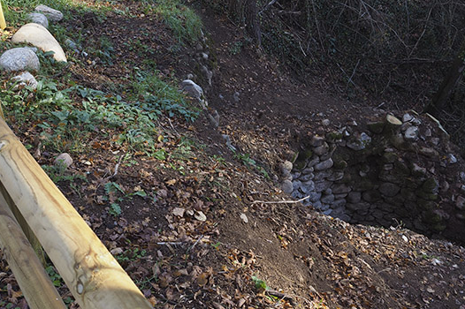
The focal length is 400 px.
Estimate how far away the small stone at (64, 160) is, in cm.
311.5
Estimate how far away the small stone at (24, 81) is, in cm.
385.9
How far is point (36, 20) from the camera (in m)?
5.22
